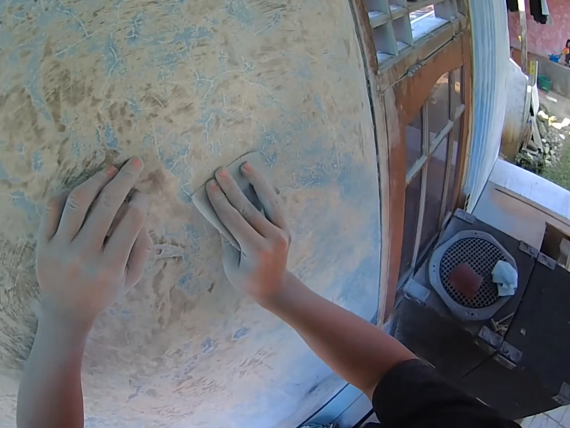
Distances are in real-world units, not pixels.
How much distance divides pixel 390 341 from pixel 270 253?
22.2 cm

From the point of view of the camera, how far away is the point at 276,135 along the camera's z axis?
32.5cm

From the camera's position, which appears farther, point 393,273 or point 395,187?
point 393,273

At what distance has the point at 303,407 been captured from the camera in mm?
1006

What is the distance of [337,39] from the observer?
319mm

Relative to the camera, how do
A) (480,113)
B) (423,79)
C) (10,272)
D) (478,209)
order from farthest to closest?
(478,209) > (480,113) > (423,79) > (10,272)

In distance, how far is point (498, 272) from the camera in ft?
2.490

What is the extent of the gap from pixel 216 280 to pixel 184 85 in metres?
0.242

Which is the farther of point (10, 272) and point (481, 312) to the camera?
point (481, 312)

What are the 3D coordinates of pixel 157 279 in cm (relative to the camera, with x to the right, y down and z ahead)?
(-14.4, 7.8, 30.4)

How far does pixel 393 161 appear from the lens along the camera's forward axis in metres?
0.547

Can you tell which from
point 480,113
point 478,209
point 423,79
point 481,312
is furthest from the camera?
point 478,209

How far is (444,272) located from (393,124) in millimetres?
618

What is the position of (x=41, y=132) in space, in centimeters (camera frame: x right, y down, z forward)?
(-19.1, -6.4, 16.2)

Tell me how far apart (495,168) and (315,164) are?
2.074 m

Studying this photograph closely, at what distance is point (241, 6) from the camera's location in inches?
8.88

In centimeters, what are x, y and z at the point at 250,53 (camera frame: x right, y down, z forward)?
(-3.0, -16.0, 25.7)

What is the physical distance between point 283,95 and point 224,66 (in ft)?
0.271

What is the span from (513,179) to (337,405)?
187.9cm

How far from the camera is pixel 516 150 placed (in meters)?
2.578

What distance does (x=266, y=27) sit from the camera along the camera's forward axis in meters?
0.253

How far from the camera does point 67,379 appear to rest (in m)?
0.193

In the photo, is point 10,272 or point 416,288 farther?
point 416,288
